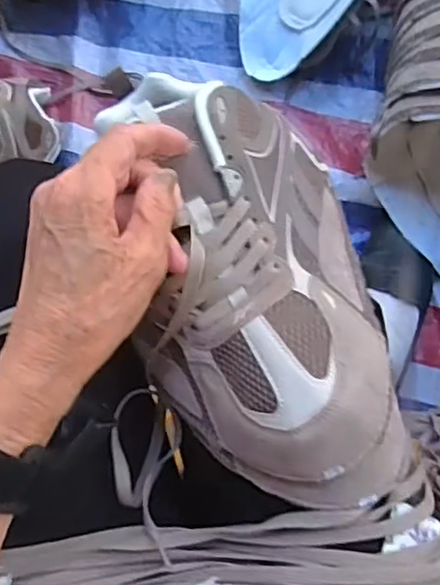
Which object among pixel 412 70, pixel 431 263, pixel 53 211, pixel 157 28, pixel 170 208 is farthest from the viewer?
pixel 157 28

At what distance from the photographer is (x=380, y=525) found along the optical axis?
347 millimetres

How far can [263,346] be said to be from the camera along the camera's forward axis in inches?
12.62

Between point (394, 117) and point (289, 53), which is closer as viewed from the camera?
point (394, 117)

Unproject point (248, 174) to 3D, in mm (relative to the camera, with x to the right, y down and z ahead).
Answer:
(17, -69, 344)

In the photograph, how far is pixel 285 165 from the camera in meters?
0.37

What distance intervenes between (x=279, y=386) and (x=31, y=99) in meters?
0.57

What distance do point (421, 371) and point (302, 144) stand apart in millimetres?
484

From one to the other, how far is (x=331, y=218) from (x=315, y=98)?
19.73 inches

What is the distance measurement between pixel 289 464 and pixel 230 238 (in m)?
0.13

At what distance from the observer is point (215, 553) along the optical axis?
13.68 inches

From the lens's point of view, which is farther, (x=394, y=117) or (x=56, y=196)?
(x=394, y=117)

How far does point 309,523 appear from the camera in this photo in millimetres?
340

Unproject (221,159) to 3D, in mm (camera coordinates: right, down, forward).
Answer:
(1, -76, 336)

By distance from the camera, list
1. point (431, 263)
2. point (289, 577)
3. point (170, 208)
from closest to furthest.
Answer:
point (170, 208) < point (289, 577) < point (431, 263)

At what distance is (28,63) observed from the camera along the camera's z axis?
0.86 metres

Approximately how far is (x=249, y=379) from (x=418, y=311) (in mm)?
484

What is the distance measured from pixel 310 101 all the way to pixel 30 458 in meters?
0.68

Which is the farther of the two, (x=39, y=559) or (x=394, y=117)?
(x=394, y=117)

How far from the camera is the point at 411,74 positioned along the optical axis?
2.189ft

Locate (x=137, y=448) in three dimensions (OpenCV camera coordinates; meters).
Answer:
(-0.054, 0.103, 0.398)

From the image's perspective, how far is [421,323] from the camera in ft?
2.52

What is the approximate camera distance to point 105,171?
0.28 m
